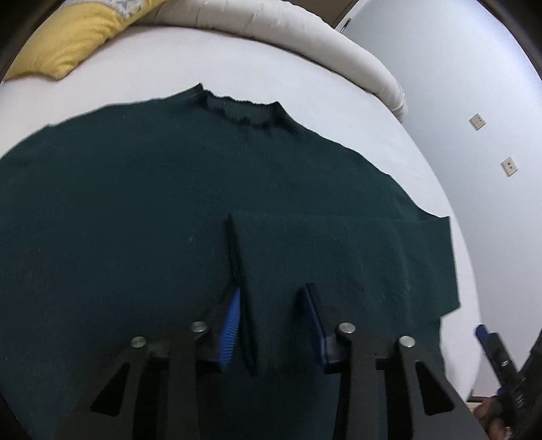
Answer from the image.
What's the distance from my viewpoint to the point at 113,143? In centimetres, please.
11.3 cm or so.
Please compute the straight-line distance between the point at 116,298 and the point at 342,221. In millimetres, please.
~177 mm
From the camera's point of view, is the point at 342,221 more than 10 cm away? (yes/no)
Yes
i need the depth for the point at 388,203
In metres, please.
Around 0.222 m.
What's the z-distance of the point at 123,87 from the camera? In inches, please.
5.8 in.
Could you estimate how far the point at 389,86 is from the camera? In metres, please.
It's roughly 0.490 m from the lens.
